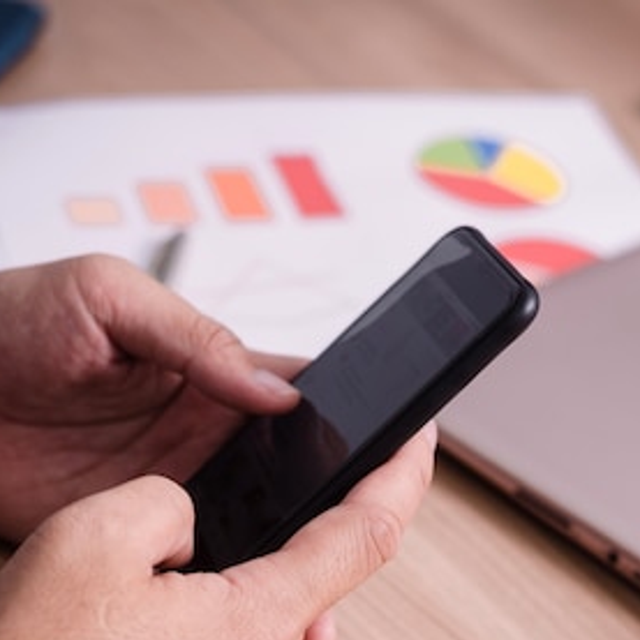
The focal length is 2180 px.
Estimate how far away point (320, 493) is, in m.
0.627
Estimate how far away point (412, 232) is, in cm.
81.7
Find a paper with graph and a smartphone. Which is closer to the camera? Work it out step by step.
Paper with graph: pixel (283, 190), depth ≈ 83.1 cm
Smartphone: pixel (361, 398), depth ≈ 63.1 cm
Depths: 63.1 < 83.1
Closer to the camera: smartphone
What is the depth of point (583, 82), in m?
0.937
